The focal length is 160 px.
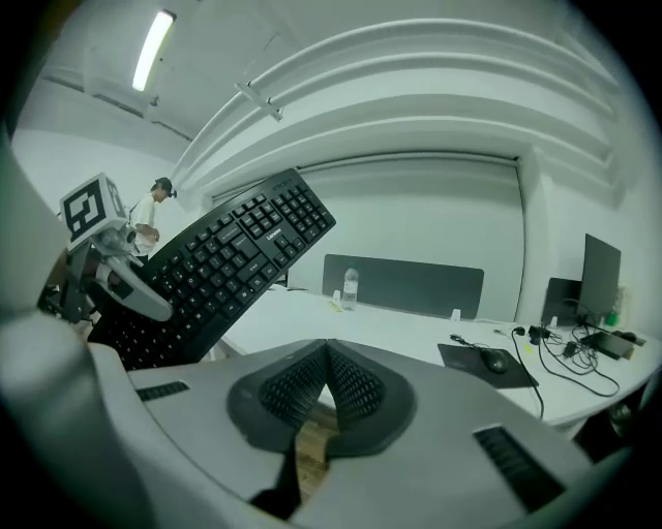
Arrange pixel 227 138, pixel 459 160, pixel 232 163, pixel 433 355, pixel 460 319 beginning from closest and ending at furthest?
pixel 433 355 → pixel 460 319 → pixel 459 160 → pixel 227 138 → pixel 232 163

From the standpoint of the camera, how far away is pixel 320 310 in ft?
2.23

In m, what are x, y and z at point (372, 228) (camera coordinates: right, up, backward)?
(0.291, 0.234, -1.043)

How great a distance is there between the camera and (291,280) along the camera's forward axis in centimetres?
135.0

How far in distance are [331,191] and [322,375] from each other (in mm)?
1269

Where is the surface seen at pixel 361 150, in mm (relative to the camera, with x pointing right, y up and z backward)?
(228, 829, -997)

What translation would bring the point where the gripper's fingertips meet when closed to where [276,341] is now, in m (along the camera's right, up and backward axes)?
(-0.141, -0.163, -0.284)

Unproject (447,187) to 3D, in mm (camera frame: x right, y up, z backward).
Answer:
(755, 488, -818)

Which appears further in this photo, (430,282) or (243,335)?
(430,282)

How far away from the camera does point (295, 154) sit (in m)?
1.12

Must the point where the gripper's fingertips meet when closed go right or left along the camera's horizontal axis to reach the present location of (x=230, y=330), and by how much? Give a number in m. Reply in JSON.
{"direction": "left", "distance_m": 0.297}

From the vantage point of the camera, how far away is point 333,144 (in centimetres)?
97.2

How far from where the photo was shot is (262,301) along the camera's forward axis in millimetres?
712

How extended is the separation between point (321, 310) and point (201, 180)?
2728 mm

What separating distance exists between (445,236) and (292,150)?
1.31m

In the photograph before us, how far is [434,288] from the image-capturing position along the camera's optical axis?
2.103ft

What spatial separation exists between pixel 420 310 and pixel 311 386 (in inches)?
29.37

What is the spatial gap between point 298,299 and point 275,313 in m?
0.23

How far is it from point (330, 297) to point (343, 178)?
0.91m

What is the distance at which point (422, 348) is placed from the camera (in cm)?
39.1

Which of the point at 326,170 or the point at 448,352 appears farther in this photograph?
the point at 326,170

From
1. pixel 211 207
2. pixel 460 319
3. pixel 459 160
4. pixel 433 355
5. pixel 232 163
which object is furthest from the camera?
pixel 211 207

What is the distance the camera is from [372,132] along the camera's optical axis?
0.83 metres

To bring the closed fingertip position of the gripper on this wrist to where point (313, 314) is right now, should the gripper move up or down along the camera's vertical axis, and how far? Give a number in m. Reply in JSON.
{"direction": "down", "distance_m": 0.161}

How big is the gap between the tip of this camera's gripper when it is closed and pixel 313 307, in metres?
0.63

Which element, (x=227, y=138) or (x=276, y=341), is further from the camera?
(x=227, y=138)

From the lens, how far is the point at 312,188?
1.27 m
